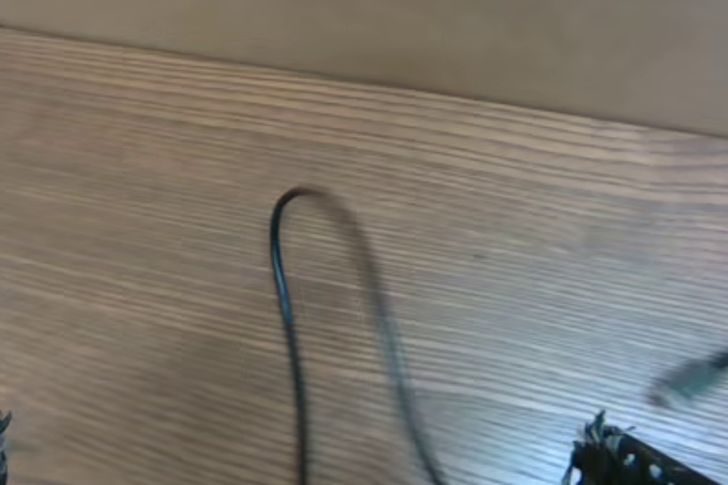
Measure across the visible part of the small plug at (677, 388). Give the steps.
Actual span: about 3.6 cm
Edge pixels: (653, 404), (715, 364)
Apparent span = sqrt((715 - 653)^2 + (404 - 364)^2) = 74 px
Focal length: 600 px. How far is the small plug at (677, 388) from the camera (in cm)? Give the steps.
Depth = focal length * actual span / apparent span = 600 * 3.6 / 74 = 29.2 cm
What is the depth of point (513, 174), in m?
0.33
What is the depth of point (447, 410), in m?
0.29
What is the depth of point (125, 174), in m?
0.37
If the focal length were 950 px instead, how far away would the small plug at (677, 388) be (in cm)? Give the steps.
Depth = focal length * actual span / apparent span = 950 * 3.6 / 74 = 46.2 cm
